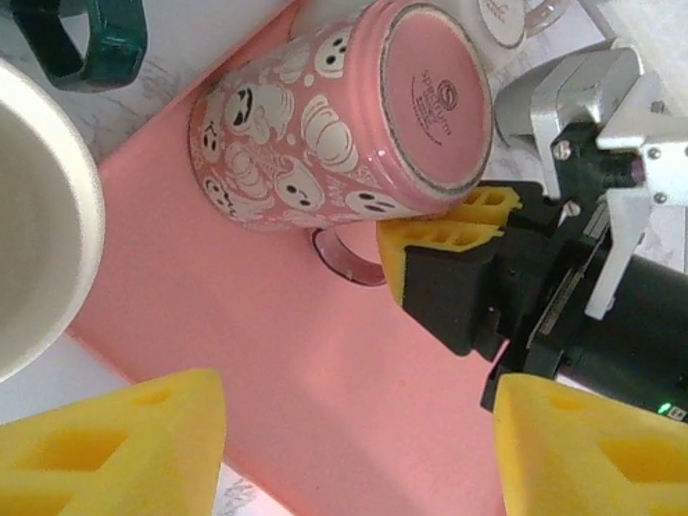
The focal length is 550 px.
If someone meant to list the white mug at (7, 192) and the pink ghost-print mug at (359, 122) from right to left but mistakenly went left to right, which would they name first, the pink ghost-print mug at (359, 122) or the white mug at (7, 192)?
the white mug
If a plate must go to the left of both the white mug at (7, 192) and the pink ghost-print mug at (359, 122) in the image, which one must it go beside, the white mug at (7, 192) or the pink ghost-print mug at (359, 122)?
the white mug
Which half of the photo should I crop off to remove the handle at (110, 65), right or left?
left
Turning the photo upside down by spinning it 180 degrees, on which side would the handle appear, left or right?
right
